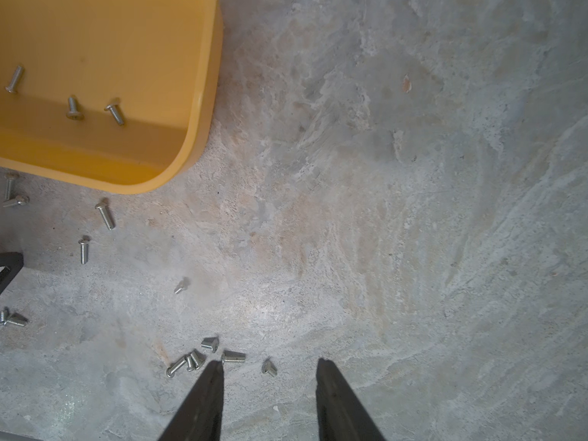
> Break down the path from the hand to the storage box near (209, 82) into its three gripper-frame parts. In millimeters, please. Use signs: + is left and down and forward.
41, -91, 128
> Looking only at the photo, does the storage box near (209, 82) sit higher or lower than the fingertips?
higher
